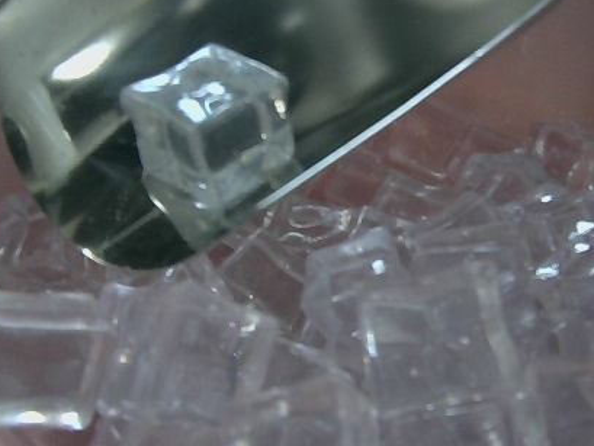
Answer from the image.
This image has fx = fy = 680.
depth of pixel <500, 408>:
11 cm
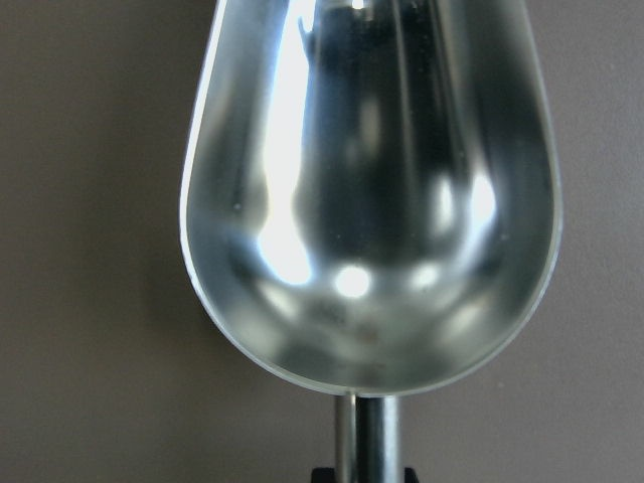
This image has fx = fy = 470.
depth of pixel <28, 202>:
16 cm
